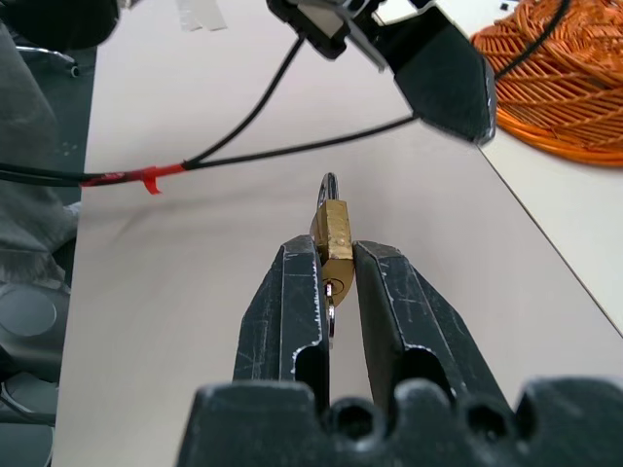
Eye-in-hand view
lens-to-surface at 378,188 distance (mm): 345
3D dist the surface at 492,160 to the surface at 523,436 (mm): 375
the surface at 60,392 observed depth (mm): 228
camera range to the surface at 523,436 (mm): 47
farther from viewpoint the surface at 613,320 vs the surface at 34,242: surface at 34,242
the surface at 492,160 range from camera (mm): 375
